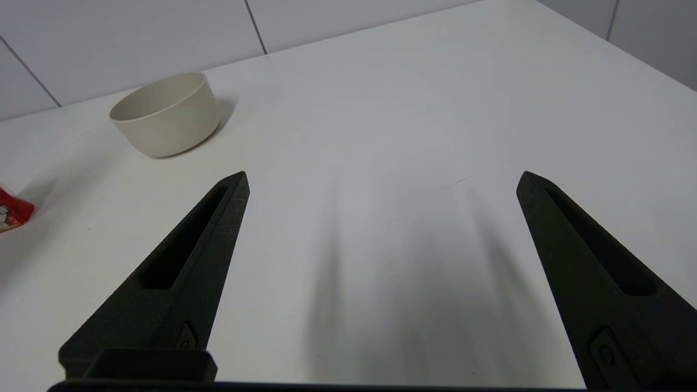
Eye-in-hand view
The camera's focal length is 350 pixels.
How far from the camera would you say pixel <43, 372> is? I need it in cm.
Looks like 22.4 centimetres.
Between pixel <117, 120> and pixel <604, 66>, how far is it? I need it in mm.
That's roughly 527 millimetres.
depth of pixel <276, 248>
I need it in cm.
Looks like 26.6 centimetres.
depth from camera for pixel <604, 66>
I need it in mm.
Depth: 369 millimetres.
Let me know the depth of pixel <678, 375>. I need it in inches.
Pixel <678, 375> sits about 2.6 inches away.
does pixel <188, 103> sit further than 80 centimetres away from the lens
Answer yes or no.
no
